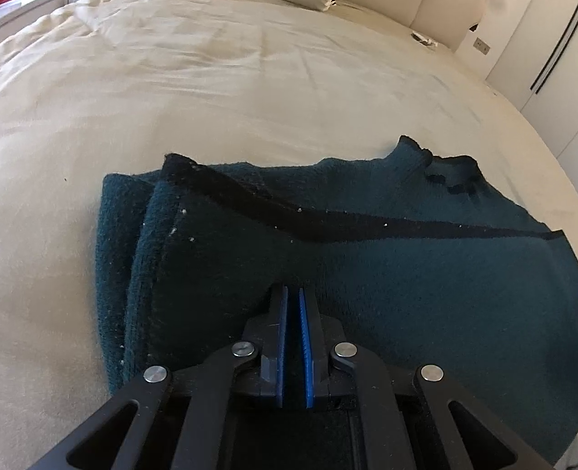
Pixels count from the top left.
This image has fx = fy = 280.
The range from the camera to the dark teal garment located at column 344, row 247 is 142mm.
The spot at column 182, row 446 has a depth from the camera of 41mm.
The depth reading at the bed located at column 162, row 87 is 195mm.
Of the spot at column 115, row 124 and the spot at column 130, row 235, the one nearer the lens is the spot at column 130, row 235.
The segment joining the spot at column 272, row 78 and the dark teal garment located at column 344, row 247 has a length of 209mm.
